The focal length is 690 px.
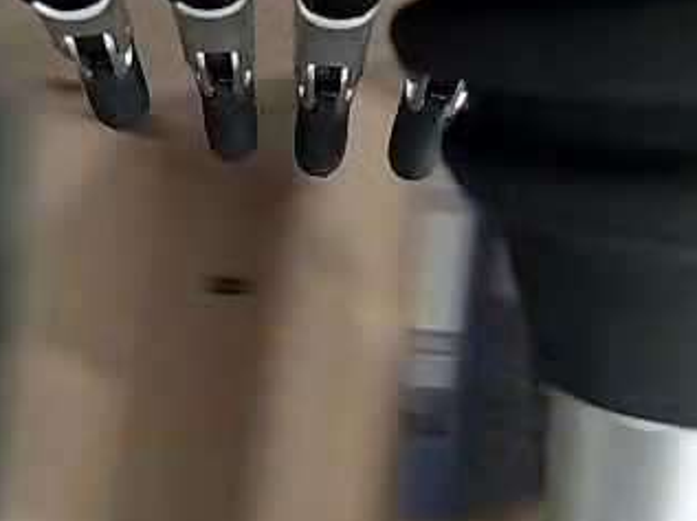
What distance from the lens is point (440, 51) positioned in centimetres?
7.0

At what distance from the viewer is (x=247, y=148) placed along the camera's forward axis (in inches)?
7.61

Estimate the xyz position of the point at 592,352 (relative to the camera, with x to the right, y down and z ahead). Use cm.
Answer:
(2.7, 1.1, 8.0)

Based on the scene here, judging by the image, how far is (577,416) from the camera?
3.66 inches

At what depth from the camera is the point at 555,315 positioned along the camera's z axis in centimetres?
8.2

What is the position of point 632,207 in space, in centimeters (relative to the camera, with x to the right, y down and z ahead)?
(2.5, -0.4, 6.5)

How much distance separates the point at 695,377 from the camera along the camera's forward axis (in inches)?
3.00

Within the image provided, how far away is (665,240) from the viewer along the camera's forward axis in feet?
0.213

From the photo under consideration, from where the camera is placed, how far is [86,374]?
470 mm

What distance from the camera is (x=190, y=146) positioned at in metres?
0.547

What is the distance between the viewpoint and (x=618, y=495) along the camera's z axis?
0.316ft

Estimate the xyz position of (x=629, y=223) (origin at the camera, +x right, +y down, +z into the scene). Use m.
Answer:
(0.025, -0.003, 0.066)
